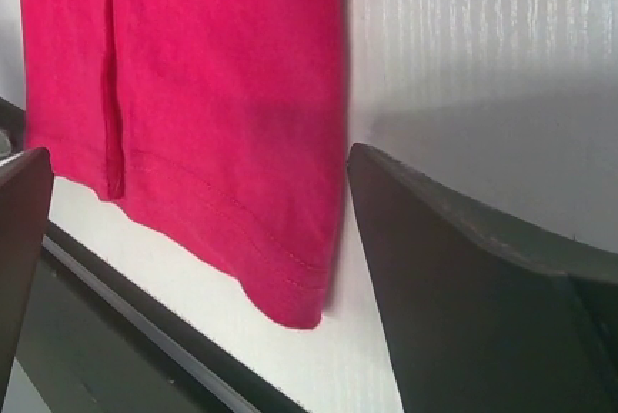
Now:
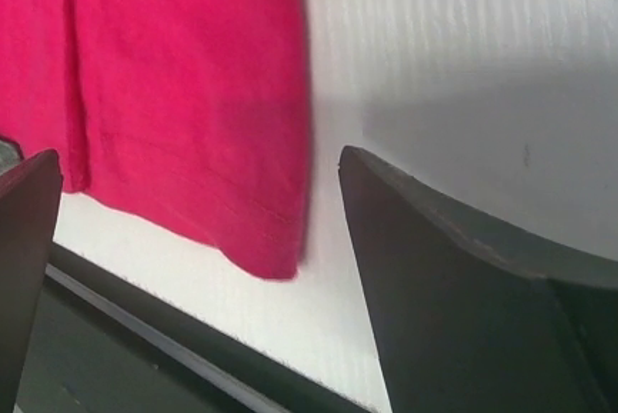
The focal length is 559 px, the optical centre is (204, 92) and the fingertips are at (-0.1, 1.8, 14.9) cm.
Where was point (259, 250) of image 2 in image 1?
[282, 294]
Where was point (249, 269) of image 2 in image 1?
[270, 313]
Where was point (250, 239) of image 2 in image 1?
[274, 282]
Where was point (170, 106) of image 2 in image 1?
[201, 131]
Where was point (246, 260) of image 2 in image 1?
[267, 304]
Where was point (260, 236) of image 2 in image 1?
[284, 281]
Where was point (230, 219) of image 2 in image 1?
[255, 257]
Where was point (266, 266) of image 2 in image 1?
[287, 313]
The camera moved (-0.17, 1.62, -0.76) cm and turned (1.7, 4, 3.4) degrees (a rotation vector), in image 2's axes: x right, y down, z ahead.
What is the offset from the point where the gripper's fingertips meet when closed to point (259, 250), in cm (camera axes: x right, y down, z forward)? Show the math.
Same point in image 1: (282, 294)
Lens distortion: small
Corrected for the turn = (282, 294) rotated by (-1.7, -4, -3.4) degrees = (256, 307)
Shift in y = 307 - 250 = 57 px
Pixels from centre = 307 - 92 = 215 px
Depth = (focal length × move down - pixels from centre × move ahead) / shift = (559 × 1.62 - 215 × (-0.76)) / 57 = (905.58 - (-163.4)) / 57 = 1068.98 / 57 = 18.8 cm
Right of the camera = (x - centre x) × depth / focal length = (259 - 204) × 18.8 / 559 = 1.8 cm
Down from the camera = (y - centre y) × depth / focal length = (250 - 92) × 18.8 / 559 = 5.3 cm
From the fingertips = (right, down, depth) - fingertips = (1.8, 5.3, 18.8) - (-0.1, 1.8, 14.9) = (1.9, 3.5, 3.9) cm
Between the fingers? no
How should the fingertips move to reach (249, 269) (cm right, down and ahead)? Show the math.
Same point in image 1: (270, 313)
Lens distortion: small
Corrected for the turn = (270, 313) rotated by (-1.7, -4, -3.4) degrees = (245, 328)
Shift in y = 328 - 269 = 59 px
Pixels from centre = 328 - 92 = 236 px
Depth = (focal length × move down - pixels from centre × move ahead) / shift = (559 × 1.62 - 236 × (-0.76)) / 59 = (905.58 - (-179.36)) / 59 = 1084.94 / 59 = 18.4 cm
Right of the camera = (x - centre x) × depth / focal length = (249 - 204) × 18.4 / 559 = 1.5 cm
Down from the camera = (y - centre y) × depth / focal length = (269 - 92) × 18.4 / 559 = 5.8 cm
From the fingertips = (right, down, depth) - fingertips = (1.5, 5.8, 18.4) - (-0.1, 1.8, 14.9) = (1.6, 4.0, 3.5) cm
Between the fingers? no
